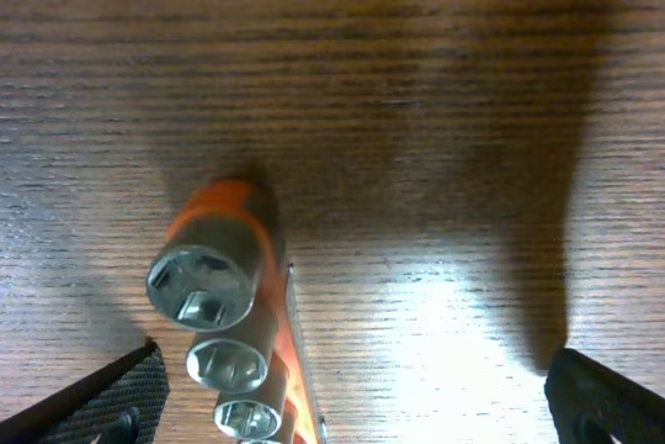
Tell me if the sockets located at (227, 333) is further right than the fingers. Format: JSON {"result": false}
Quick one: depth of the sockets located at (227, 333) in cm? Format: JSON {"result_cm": 6.4}
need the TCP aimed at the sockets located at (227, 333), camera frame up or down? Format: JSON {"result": "up"}
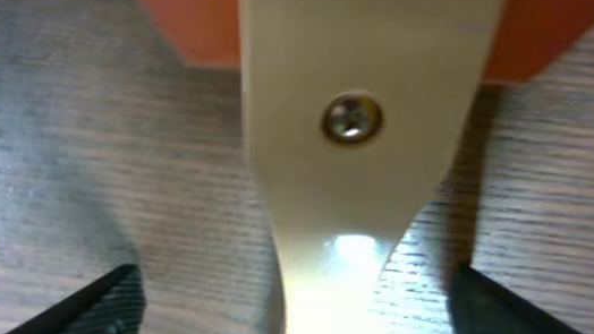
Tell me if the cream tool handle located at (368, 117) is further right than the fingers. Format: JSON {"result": true}
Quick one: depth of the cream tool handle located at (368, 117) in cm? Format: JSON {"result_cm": 5.5}
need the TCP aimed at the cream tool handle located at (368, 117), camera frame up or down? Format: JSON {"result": "up"}
